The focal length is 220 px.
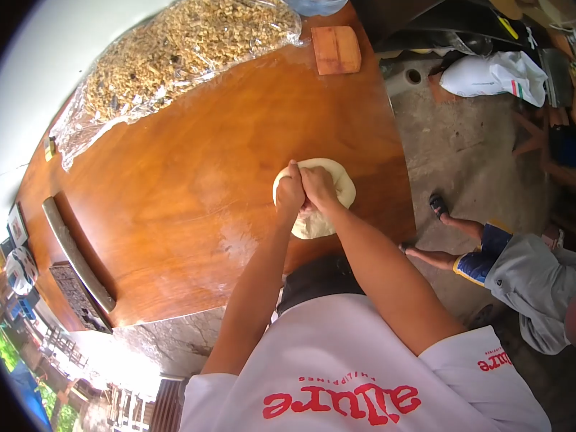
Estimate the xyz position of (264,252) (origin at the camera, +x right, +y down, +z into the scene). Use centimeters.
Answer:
(-4.2, 6.4, 38.3)

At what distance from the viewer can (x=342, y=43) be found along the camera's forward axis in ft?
1.30

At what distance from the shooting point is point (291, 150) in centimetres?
52.2

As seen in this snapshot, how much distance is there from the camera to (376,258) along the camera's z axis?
29.6 centimetres

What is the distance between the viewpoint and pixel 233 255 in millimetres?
611

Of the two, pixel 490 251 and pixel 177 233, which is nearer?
pixel 177 233

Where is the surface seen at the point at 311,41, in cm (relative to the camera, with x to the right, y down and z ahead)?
(4.2, -40.8, 40.0)

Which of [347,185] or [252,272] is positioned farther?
[347,185]

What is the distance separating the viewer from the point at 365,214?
59.6 centimetres

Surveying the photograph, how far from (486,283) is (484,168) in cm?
112.8

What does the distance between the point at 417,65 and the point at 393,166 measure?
1.15 meters

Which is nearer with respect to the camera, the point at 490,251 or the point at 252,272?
the point at 252,272

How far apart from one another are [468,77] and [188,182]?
1.56 m

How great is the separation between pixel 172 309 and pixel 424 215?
5.456 ft

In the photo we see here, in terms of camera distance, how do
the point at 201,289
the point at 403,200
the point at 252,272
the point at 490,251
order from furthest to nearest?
the point at 490,251 → the point at 201,289 → the point at 403,200 → the point at 252,272

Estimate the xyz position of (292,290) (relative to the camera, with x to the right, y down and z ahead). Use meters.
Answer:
(0.009, 0.183, 0.522)

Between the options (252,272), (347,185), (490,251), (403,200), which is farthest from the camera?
(490,251)

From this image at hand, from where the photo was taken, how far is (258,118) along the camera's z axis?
490 mm

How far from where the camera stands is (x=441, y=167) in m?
1.28

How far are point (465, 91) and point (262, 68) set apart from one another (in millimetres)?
1369

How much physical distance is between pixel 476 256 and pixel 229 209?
4.245 feet

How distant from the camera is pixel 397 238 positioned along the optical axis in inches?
24.98

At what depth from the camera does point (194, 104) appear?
17.79 inches
